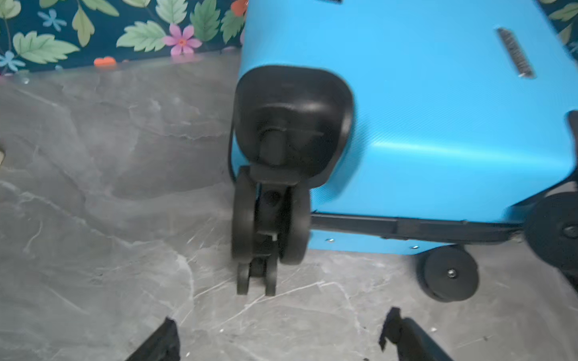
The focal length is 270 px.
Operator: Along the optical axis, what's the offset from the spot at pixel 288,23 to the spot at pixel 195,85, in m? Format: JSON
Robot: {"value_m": 0.251}
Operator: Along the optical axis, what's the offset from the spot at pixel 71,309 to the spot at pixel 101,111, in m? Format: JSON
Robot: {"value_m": 0.104}
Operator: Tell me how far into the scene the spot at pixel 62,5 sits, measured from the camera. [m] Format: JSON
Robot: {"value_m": 0.365}
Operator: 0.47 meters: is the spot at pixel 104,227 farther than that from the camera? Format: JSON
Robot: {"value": false}
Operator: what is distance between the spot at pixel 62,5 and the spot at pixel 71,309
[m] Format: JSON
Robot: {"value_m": 0.365}
